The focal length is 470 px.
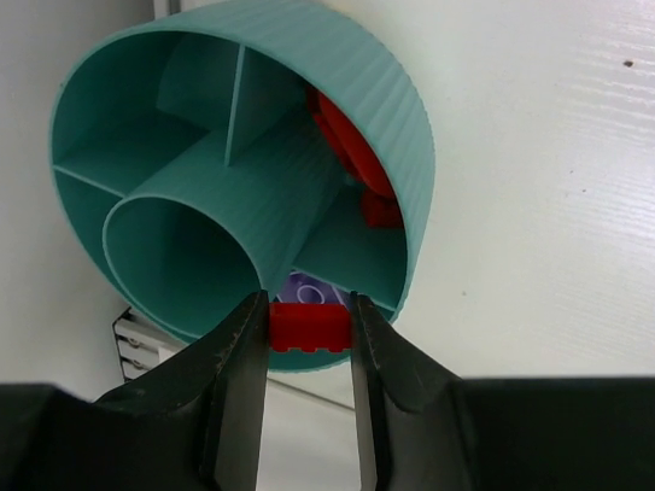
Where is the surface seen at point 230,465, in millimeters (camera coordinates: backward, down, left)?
(-97, 45, 20)

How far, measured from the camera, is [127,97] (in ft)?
0.659

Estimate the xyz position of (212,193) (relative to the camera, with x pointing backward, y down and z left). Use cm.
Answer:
(-14.4, -1.6, 3.5)

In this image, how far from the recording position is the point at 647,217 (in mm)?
216

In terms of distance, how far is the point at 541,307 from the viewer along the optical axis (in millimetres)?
261

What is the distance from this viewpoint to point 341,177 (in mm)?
218

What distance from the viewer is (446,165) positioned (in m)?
0.234

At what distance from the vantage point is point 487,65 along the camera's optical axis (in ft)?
0.666

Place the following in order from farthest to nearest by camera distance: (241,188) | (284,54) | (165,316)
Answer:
1. (165,316)
2. (241,188)
3. (284,54)

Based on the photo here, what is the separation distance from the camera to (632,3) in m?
0.175

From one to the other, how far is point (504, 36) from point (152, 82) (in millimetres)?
155

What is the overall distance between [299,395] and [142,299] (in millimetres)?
225

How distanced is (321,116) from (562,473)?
0.171 meters

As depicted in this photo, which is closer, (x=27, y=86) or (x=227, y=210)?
(x=227, y=210)

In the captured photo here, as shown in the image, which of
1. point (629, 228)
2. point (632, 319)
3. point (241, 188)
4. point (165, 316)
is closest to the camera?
point (241, 188)

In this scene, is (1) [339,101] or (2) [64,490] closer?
(2) [64,490]

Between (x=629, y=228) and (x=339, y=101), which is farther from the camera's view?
(x=629, y=228)

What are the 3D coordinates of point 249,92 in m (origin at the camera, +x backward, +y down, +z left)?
(-0.147, -0.048, 0.024)

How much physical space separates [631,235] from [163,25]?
0.721 ft

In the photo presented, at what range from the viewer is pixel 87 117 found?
18.5 cm

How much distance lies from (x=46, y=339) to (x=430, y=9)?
33.8 cm

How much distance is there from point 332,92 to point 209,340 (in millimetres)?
74

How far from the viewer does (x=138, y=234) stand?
0.561ft
